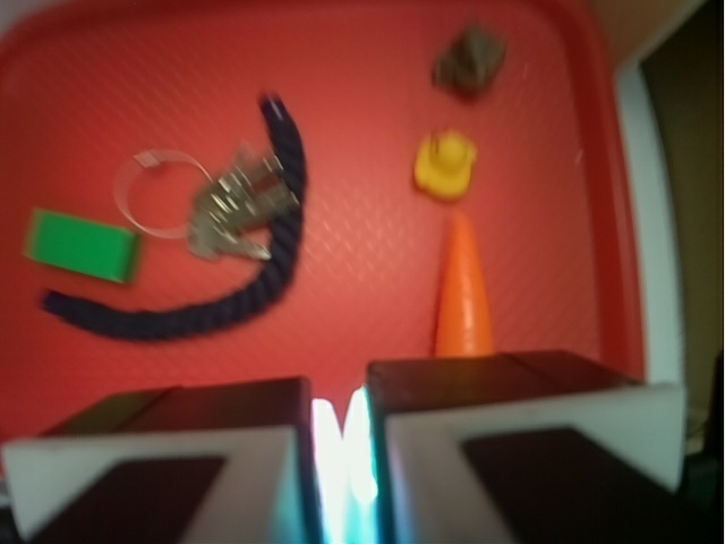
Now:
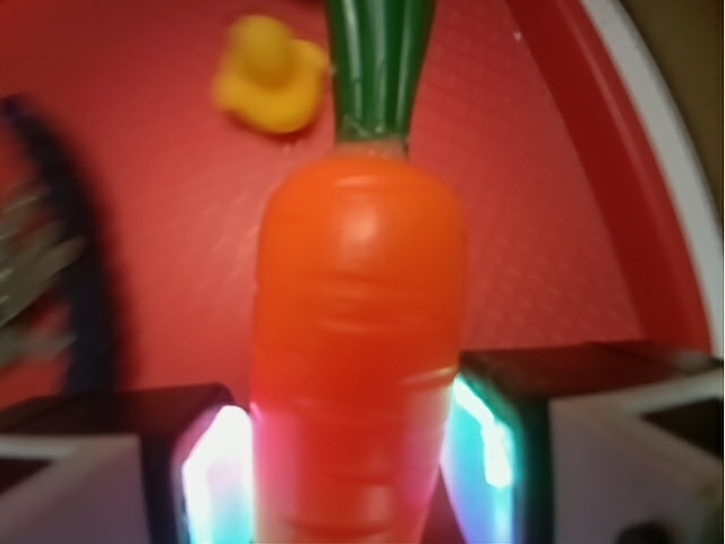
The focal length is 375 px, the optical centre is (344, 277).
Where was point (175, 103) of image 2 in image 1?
[374, 138]
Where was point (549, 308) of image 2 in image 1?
[550, 330]
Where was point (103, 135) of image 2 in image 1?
[328, 142]
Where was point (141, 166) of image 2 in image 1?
[344, 167]
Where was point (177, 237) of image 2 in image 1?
[351, 214]
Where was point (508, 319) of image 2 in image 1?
[523, 326]
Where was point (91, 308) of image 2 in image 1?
[294, 236]
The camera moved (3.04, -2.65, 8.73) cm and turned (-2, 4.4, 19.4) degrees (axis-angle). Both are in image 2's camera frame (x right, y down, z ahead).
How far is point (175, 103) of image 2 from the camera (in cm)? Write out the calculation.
Match in image 1: (374, 138)
Lens distortion: small
Corrected for the turn = (374, 138) rotated by (2, -4.4, -19.4) degrees = (295, 126)
Disparity in x = 295 - 175 = 120 px
Pixels from centre = 295 - 344 = -49 px
Depth = (focal length * move right - pixels from centre * move ahead) / disparity = (375 * 3.04 - (-49) * 8.73) / 120 = (1140 - (-427.77)) / 120 = 1567.77 / 120 = 13.1 cm
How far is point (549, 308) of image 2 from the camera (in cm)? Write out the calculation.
Match in image 1: (550, 330)
Lens distortion: small
Corrected for the turn = (550, 330) rotated by (2, -4.4, -19.4) degrees = (518, 251)
Disparity in y = 251 - 308 = -57 px
Pixels from centre = 251 - 277 = -26 px
Depth = (focal length * move down - pixels from centre * move ahead) / disparity = (375 * (-2.65) - (-26) * 8.73) / (-57) = (-993.75 - (-226.98)) / (-57) = -766.77 / (-57) = 13.5 cm
